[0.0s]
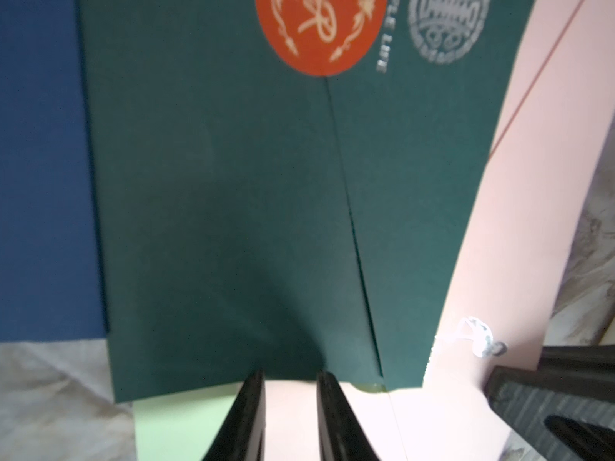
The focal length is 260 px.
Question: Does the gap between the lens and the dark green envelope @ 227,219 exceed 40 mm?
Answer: yep

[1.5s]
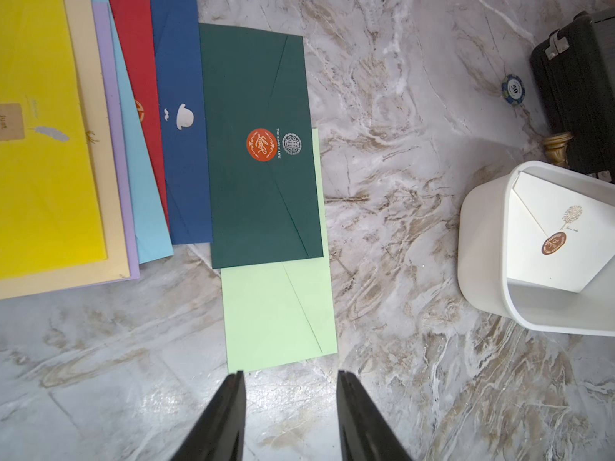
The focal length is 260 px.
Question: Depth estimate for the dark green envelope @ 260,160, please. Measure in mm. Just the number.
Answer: 254

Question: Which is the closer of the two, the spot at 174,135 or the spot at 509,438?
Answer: spot at 174,135

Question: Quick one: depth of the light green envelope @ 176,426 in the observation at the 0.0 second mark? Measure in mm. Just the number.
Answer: 90

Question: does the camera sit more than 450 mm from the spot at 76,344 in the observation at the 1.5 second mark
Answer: nope

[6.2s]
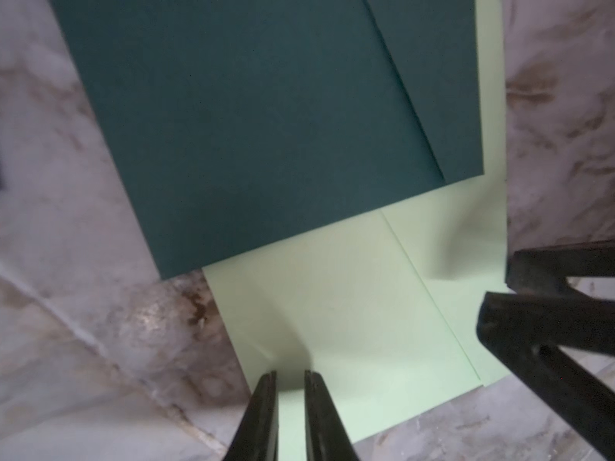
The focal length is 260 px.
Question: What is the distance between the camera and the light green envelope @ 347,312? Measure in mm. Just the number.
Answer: 95

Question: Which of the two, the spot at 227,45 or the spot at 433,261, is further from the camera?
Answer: spot at 433,261

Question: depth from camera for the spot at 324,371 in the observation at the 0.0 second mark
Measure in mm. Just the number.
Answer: 93

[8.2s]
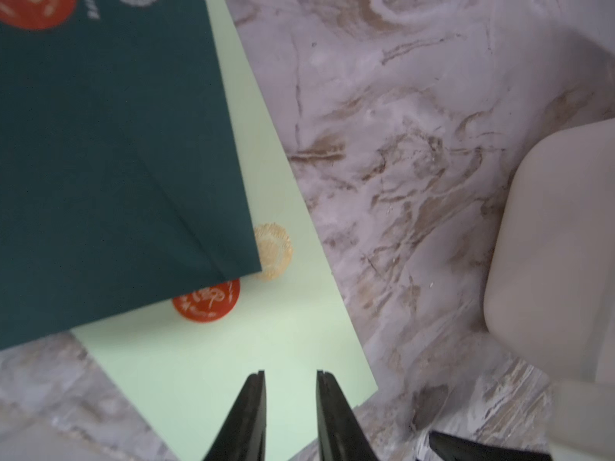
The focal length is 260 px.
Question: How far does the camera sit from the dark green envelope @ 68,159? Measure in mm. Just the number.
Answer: 88

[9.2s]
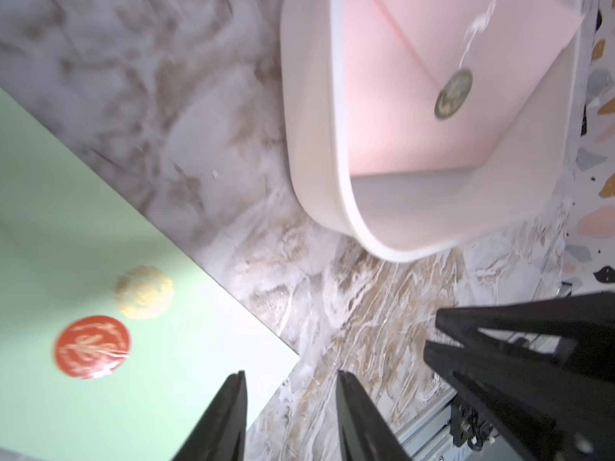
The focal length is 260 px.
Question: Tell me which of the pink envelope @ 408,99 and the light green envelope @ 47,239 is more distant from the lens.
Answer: pink envelope

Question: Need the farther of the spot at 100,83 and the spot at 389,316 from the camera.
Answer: spot at 389,316

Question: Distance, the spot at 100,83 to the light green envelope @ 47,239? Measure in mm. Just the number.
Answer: 65

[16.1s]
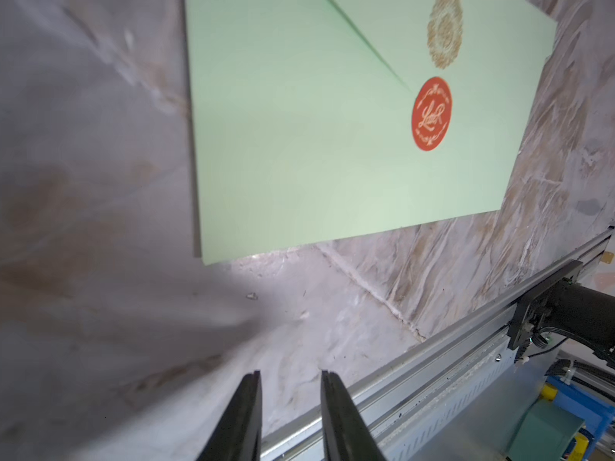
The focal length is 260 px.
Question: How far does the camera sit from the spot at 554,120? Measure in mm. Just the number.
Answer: 218

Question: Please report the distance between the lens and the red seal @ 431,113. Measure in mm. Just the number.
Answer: 131

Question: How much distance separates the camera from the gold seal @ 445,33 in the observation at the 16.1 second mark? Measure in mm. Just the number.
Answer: 122

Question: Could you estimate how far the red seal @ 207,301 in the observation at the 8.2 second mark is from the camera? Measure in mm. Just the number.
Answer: 117

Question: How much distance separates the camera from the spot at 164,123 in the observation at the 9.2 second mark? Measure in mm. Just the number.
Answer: 120

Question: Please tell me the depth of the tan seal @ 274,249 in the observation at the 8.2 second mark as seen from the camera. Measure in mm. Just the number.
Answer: 126

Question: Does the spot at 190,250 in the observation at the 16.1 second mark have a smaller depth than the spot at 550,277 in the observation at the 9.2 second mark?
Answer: yep

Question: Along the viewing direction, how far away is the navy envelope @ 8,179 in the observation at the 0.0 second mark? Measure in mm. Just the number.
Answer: 56

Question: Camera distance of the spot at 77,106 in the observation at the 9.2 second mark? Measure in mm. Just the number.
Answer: 102

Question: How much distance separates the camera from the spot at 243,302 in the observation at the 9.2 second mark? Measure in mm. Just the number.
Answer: 154

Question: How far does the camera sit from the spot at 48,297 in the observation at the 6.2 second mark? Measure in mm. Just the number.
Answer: 71

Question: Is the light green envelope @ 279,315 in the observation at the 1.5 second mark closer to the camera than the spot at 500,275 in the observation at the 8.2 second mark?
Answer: nope

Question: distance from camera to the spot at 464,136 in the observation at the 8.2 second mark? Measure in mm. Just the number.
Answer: 164

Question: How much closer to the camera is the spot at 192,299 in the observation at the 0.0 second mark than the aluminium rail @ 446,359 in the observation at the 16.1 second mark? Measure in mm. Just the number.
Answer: 164

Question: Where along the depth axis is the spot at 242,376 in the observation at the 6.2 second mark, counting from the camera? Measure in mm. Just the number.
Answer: 91

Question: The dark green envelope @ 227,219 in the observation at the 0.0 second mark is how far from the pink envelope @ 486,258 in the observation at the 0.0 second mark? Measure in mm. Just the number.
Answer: 107

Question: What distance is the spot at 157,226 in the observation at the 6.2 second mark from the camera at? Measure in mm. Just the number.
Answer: 74

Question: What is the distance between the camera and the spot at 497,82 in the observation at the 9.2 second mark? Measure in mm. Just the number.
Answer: 195

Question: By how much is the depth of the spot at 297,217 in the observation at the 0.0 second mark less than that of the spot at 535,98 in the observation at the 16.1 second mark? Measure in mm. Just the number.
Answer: 108

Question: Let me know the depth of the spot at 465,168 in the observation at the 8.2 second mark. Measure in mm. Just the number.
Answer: 168

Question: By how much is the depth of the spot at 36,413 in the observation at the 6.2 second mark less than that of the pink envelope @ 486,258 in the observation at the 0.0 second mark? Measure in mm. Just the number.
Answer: 37

